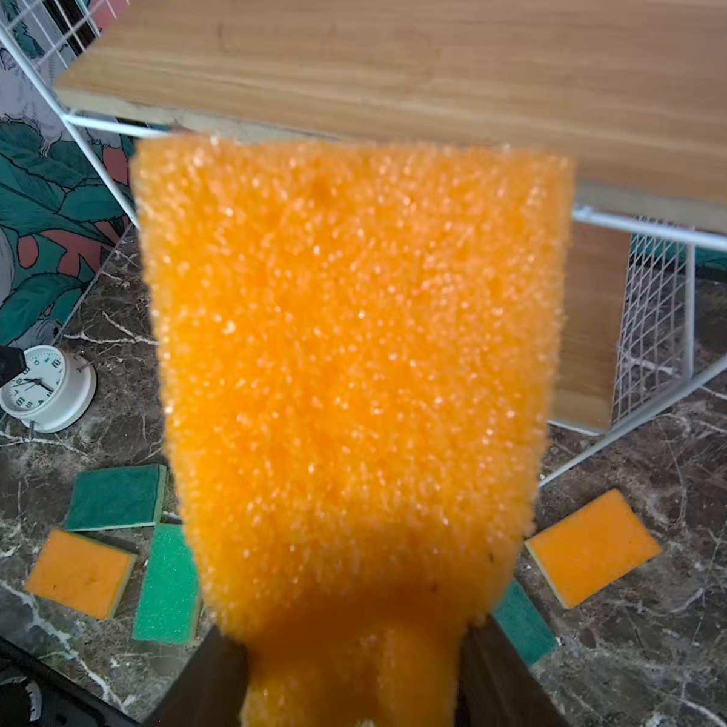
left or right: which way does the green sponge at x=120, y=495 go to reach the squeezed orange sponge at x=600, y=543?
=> right
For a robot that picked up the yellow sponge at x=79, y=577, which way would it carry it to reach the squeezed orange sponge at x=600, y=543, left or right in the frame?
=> right
